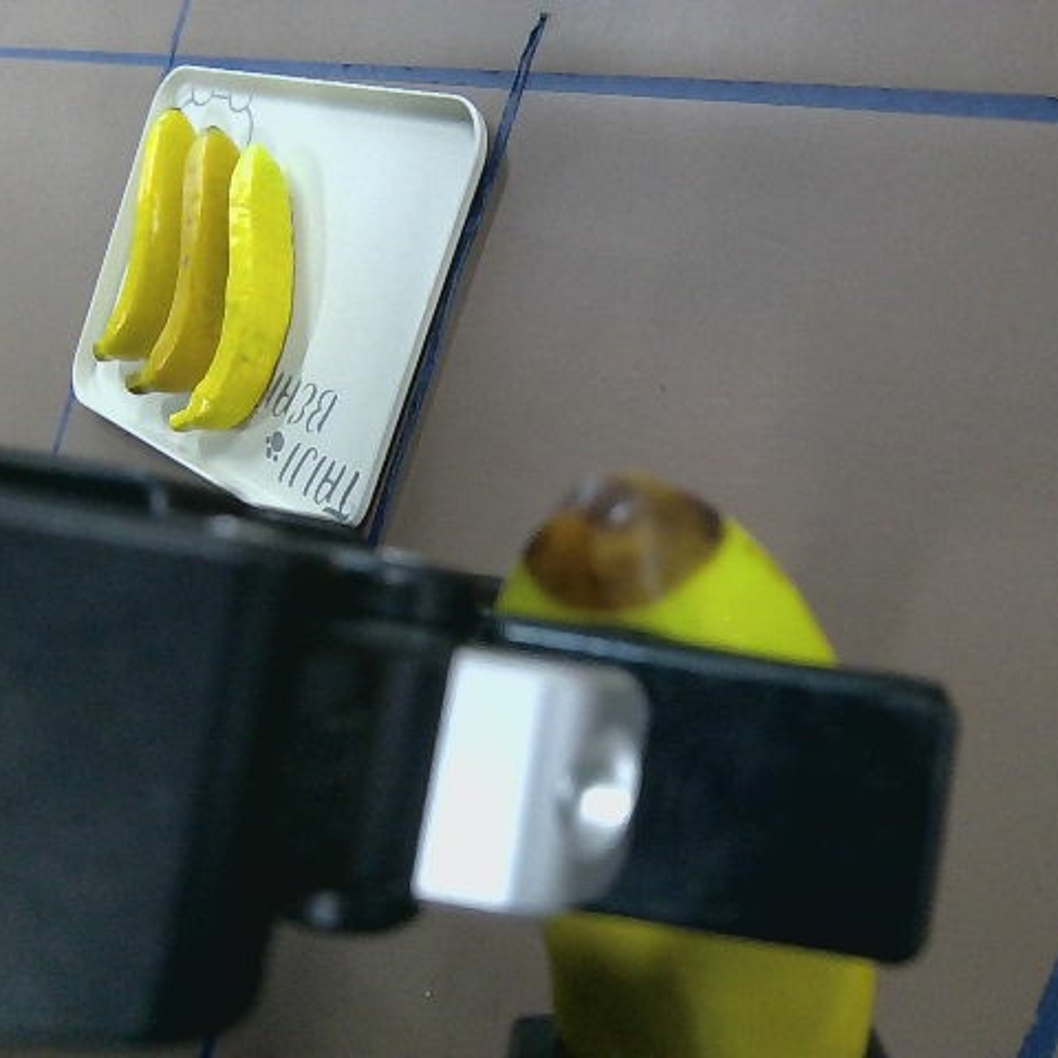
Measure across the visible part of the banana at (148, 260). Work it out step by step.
True span ≈ 17.9 cm
Opposite edges: (124, 358), (184, 116)
Span in the image = √((184 − 124)² + (358 − 116)²) = 249 px
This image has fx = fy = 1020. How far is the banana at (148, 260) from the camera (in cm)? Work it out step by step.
Depth = focal length × true span / span in the image = 1020 × 17.9 / 249 = 73.3 cm
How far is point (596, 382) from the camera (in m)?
0.495
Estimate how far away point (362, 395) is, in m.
0.597
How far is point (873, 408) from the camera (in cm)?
40.6
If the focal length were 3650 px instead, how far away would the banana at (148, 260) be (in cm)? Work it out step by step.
Depth = focal length × true span / span in the image = 3650 × 17.9 / 249 = 262.4 cm
